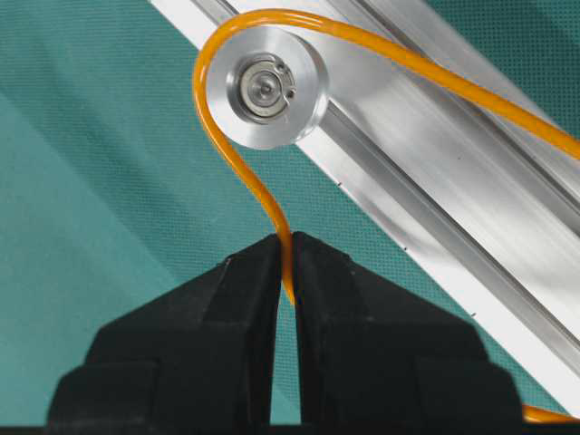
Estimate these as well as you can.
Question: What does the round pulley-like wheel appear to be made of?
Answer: Silver-coloured metal

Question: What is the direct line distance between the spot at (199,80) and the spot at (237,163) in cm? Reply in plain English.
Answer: Roughly 2.5 cm.

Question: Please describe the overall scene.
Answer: An orange cord bends around a round silver wheel mounted beside a long metallic rail that crosses the view diagonally. The background is a green, finely textured surface. Dark gripper fingers extend from the bottom of the view and meet around the cord.

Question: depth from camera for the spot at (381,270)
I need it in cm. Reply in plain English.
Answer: Depth: 23.1 cm.

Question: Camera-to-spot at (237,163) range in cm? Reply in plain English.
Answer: The spot at (237,163) sits about 15.9 cm away.

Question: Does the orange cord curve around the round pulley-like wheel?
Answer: Yes, the orange cord curves around the wheel.

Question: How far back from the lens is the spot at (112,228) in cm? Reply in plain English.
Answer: It's roughly 26.1 cm from the lens.

